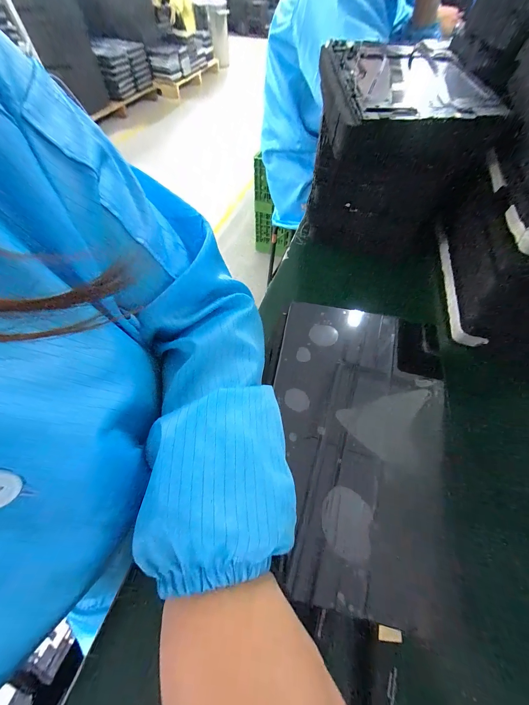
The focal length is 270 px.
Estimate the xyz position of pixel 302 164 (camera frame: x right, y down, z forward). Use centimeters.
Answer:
(11.2, -54.6, 77.3)

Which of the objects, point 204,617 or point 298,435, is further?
point 298,435

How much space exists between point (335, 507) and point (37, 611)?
174 millimetres

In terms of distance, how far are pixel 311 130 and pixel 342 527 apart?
85.8cm

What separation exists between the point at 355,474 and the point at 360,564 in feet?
0.179

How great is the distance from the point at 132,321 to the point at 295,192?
80.4 cm

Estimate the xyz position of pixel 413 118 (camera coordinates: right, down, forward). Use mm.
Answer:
(139, -218, 248)

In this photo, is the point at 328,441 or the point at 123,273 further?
the point at 328,441

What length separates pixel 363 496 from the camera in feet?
0.637

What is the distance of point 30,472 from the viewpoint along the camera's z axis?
0.126 metres

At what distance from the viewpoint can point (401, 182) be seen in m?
0.309

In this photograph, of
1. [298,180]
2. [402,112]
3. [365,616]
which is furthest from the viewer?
[298,180]

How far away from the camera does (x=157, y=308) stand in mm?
189

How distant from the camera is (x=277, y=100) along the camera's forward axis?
0.712 metres

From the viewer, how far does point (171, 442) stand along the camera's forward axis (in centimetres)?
14.7

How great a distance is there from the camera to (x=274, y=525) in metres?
0.133

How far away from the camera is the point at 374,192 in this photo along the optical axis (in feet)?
1.079

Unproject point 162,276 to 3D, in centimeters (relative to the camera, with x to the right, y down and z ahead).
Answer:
(-7.2, -5.4, 18.8)

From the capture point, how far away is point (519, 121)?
0.241 metres

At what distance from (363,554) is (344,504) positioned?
0.097 ft

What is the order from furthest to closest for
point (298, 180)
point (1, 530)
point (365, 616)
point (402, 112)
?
point (298, 180)
point (402, 112)
point (365, 616)
point (1, 530)

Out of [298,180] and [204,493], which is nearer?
[204,493]

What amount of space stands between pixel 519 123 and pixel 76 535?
1.529ft
